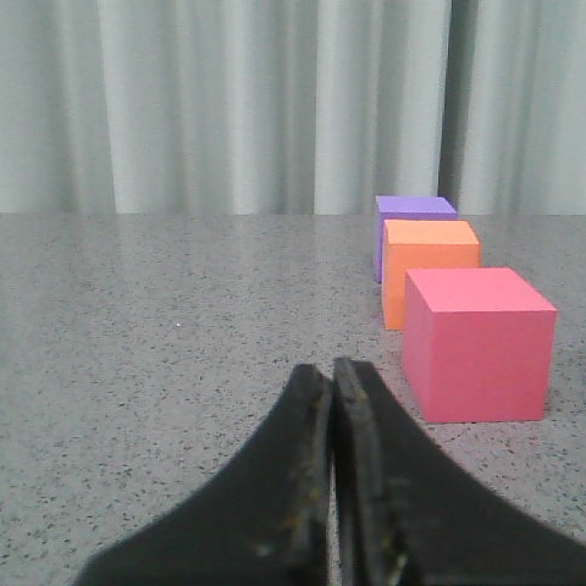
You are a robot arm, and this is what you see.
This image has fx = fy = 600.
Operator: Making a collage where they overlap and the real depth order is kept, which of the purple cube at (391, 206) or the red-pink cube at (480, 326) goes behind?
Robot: the purple cube
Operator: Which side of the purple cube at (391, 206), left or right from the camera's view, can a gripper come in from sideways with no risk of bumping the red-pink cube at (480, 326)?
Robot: left
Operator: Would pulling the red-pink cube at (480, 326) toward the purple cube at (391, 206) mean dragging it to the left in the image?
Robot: yes
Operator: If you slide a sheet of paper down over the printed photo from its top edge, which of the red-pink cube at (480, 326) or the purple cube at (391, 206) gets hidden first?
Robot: the purple cube
